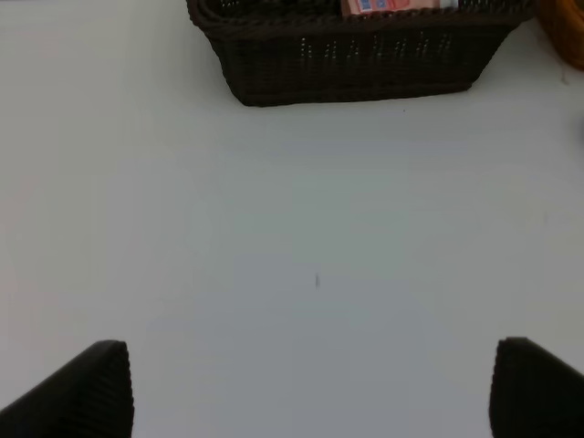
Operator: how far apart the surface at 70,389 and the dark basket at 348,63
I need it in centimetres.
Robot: Roughly 43.4 cm in a straight line.
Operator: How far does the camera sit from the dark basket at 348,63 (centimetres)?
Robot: About 48.3 cm from the camera.
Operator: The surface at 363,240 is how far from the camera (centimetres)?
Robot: The camera is 43.5 cm from the surface at 363,240.
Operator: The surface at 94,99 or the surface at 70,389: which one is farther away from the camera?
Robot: The surface at 94,99 sits farther back.
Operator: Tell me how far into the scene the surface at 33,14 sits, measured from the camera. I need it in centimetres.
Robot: 61.2 cm, roughly.
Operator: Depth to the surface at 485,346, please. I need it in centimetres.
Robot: I'd say 38.3 cm.
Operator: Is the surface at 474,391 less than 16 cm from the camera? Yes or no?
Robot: No
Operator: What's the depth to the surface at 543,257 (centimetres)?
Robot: Roughly 42.3 cm.
